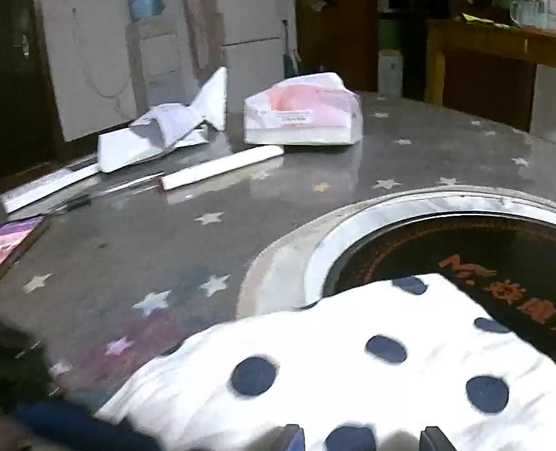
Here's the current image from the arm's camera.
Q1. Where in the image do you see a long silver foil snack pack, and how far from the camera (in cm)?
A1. Not visible

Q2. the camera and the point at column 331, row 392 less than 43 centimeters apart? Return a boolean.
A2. True

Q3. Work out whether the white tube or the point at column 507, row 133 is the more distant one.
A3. The point at column 507, row 133

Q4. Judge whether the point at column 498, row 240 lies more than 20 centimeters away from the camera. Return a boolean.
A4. True

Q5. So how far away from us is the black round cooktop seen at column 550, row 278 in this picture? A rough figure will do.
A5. 28 centimeters

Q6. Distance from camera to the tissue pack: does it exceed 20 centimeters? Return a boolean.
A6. True

